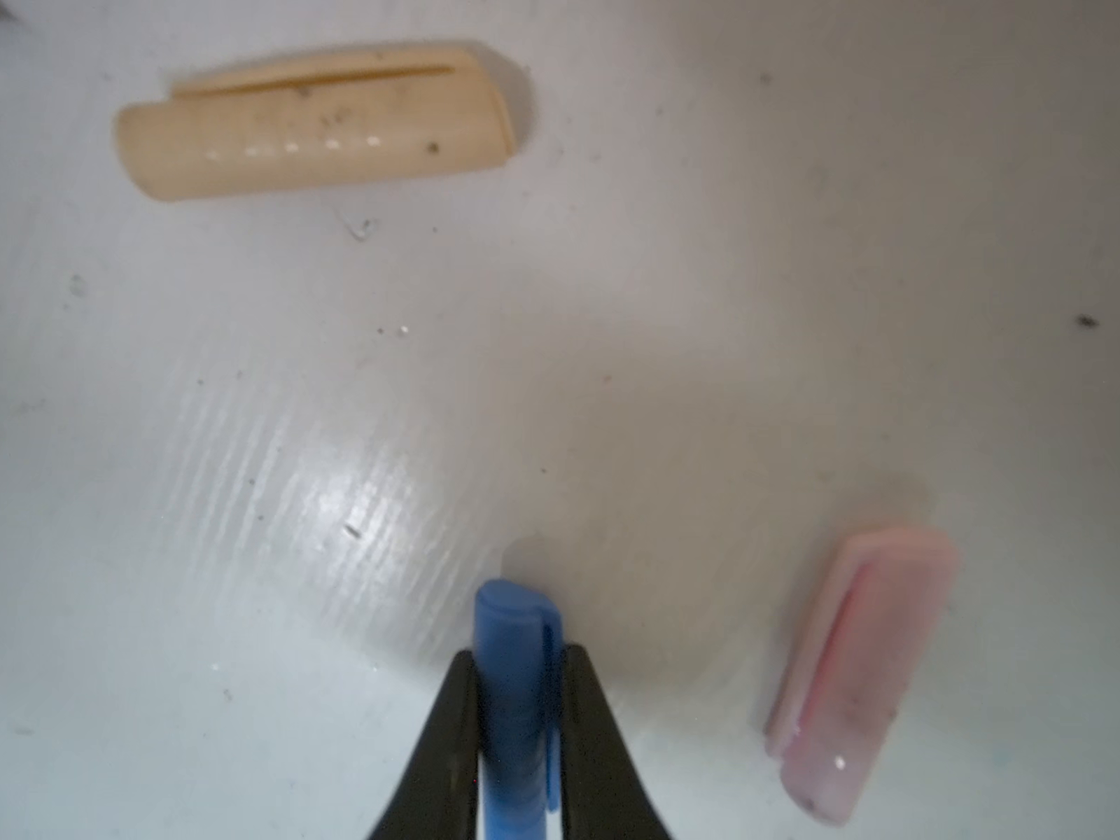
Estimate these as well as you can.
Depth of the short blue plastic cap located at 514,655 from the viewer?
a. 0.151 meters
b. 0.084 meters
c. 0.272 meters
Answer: b.
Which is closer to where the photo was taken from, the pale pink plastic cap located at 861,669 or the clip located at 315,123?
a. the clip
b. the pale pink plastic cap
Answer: a.
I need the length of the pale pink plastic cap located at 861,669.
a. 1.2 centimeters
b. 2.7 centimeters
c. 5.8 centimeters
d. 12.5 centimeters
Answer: c.
